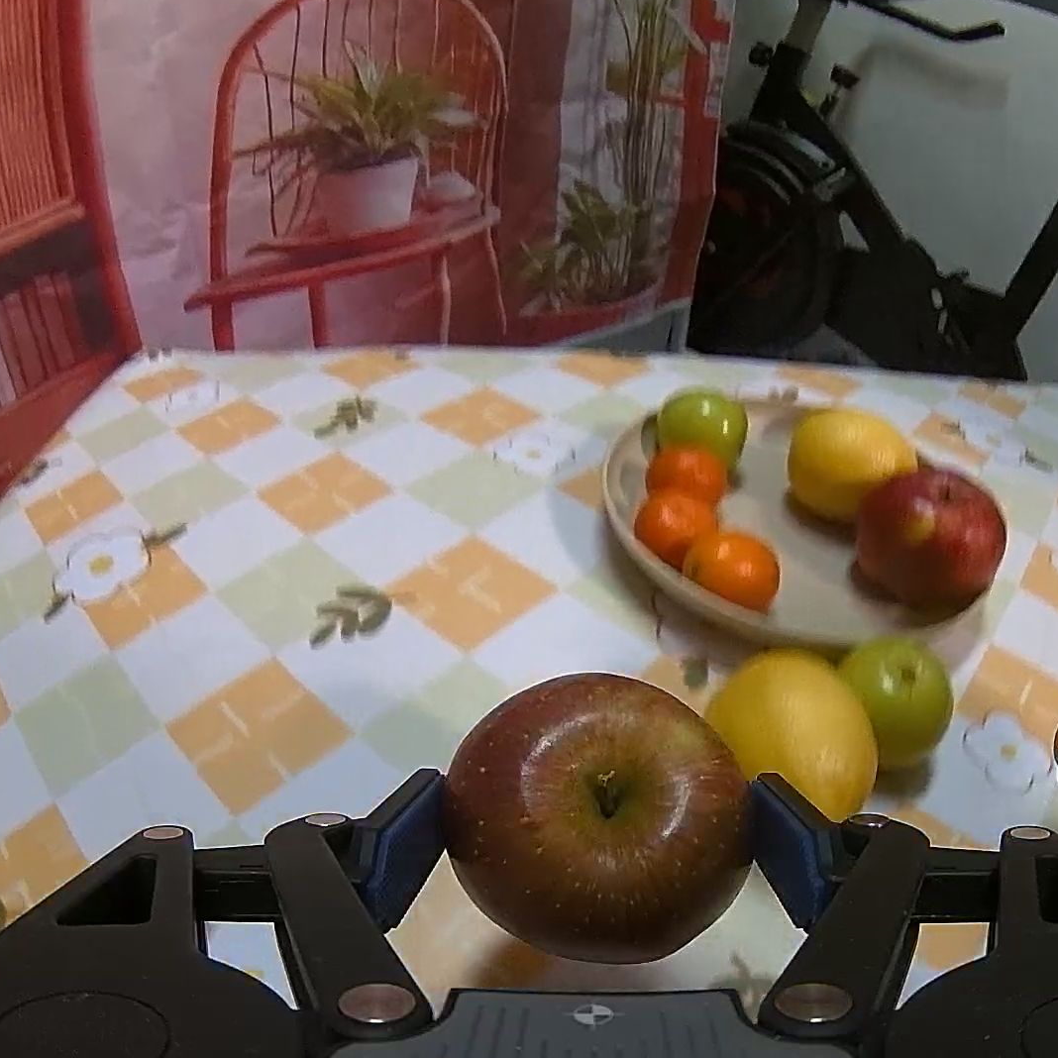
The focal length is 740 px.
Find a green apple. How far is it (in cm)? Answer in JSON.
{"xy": [701, 429], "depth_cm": 36.2}
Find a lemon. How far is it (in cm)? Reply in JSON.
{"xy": [848, 462], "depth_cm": 33.2}
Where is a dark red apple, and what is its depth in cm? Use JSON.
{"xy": [600, 818], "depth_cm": 13.1}
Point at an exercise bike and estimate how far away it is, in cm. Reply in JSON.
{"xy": [910, 291], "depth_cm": 117.1}
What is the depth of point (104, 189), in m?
0.514
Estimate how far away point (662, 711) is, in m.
0.144
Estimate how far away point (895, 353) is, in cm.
127.4
